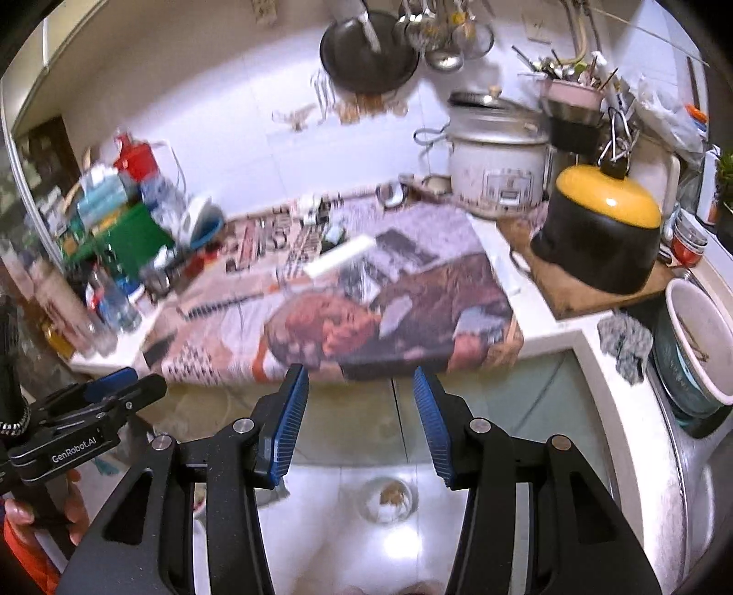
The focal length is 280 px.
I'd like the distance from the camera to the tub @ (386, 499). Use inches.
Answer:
It's 31.1 inches away.
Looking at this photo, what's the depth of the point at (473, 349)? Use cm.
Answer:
About 35.8 centimetres from the camera.
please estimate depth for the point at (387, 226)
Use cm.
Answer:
Maybe 63.7 centimetres.
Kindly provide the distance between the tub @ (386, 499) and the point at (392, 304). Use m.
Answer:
Around 0.757 metres.
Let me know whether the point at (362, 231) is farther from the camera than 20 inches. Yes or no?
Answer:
Yes
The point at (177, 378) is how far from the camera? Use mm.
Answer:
The point at (177, 378) sits about 449 millimetres away.
